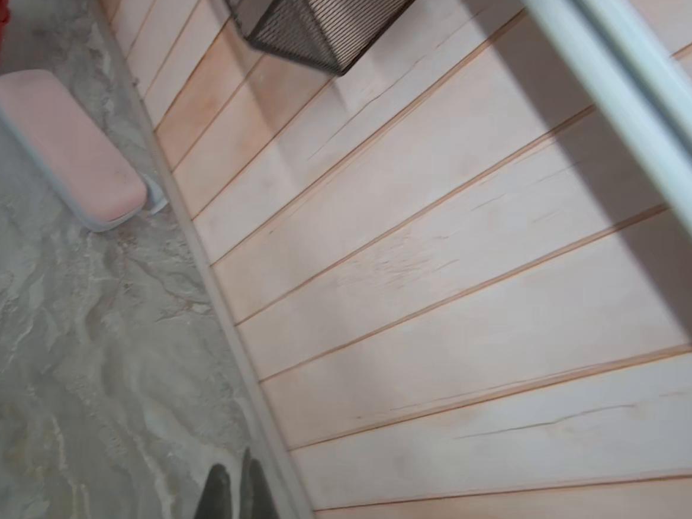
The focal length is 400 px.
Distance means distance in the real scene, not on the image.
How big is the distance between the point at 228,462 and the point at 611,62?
394 millimetres

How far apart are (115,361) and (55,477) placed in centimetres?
9.7

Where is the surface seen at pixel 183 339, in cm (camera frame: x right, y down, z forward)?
(-17.1, 7.9, 38.8)

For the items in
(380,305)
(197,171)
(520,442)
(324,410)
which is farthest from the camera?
(197,171)

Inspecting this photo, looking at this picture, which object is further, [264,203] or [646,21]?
[264,203]

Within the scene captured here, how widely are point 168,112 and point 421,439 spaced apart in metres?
0.458

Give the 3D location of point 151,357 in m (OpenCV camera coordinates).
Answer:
(-0.189, 0.090, 0.352)

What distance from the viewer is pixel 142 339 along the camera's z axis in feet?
1.157

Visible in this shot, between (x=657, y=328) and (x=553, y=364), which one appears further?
(x=553, y=364)

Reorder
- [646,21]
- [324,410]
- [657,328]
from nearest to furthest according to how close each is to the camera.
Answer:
[646,21], [657,328], [324,410]

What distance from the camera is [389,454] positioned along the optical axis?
0.399 meters

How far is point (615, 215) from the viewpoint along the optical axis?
302 mm

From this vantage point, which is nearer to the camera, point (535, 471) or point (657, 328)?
point (657, 328)

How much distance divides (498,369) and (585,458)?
0.229 ft

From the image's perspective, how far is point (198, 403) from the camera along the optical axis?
373 millimetres

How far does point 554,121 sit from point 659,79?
6.5 cm

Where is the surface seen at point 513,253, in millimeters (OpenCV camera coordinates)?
(114, -4, 331)

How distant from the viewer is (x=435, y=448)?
0.377 metres

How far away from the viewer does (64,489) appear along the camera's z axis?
0.843ft

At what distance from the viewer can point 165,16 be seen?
0.468 m

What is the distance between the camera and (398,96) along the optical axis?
0.353m

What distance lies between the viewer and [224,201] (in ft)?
1.514

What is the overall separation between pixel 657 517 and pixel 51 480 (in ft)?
1.346
